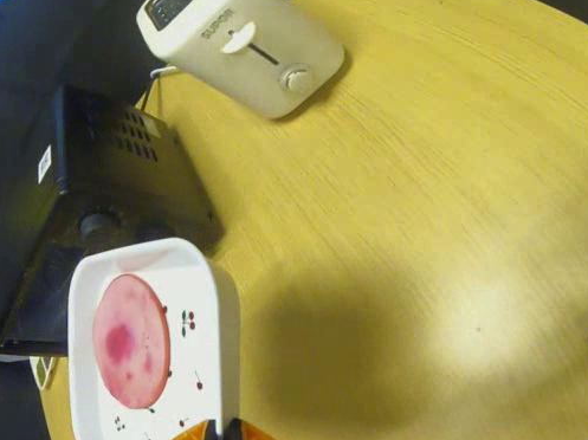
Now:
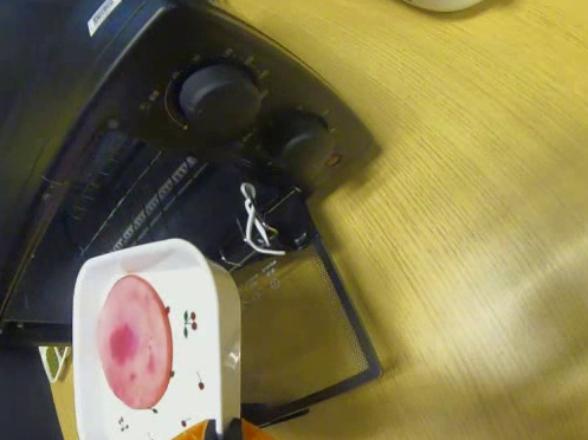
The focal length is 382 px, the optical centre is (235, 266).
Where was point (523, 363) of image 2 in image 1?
[288, 370]
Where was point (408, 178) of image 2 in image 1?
[234, 249]
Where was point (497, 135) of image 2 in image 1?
[288, 218]
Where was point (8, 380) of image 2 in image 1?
[5, 391]
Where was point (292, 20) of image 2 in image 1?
[192, 116]
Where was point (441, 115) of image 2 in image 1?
[259, 204]
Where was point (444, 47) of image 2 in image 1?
[272, 146]
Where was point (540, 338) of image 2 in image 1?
[298, 355]
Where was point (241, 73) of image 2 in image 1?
[100, 218]
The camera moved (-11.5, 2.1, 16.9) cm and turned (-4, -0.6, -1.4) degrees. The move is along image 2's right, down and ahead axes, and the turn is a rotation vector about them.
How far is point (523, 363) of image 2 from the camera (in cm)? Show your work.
Same point in image 1: (288, 370)
Lens distortion: too large to triangulate
Estimated depth ≈ 16.3 cm
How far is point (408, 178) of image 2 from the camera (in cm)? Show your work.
Same point in image 1: (234, 249)
Lens distortion: too large to triangulate
Estimated depth ≈ 23.7 cm
